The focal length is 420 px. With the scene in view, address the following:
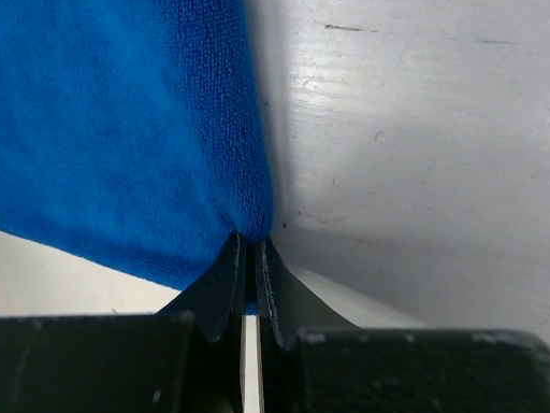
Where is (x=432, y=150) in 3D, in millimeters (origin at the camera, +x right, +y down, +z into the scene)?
(41, -15, 111)

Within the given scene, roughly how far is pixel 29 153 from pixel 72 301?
0.107 m

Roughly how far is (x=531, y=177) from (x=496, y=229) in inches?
0.65

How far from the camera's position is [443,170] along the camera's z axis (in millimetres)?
112

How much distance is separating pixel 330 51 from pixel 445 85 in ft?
0.098

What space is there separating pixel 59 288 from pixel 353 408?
264mm

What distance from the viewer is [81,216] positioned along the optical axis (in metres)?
0.185

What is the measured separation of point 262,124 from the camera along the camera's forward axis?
0.130m

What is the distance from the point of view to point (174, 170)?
145 mm

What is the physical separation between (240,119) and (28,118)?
0.108 metres

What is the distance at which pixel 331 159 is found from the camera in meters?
0.126

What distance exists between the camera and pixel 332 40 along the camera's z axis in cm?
10.9

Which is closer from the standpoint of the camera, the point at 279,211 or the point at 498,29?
the point at 498,29

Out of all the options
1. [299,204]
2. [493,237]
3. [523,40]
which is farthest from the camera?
[299,204]

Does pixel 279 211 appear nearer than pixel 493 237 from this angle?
No

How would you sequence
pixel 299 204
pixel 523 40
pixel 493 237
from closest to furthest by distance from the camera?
pixel 523 40
pixel 493 237
pixel 299 204

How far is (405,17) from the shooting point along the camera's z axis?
3.88 inches

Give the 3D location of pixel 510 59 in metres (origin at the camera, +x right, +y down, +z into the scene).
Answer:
(0.052, -0.032, 0.093)

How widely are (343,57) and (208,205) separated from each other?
2.61 inches

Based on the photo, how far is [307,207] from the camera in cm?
13.8

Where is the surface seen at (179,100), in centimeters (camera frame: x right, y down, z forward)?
(-3.0, -3.3, 12.9)

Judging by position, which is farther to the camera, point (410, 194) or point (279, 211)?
point (279, 211)

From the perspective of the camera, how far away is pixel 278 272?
106 mm
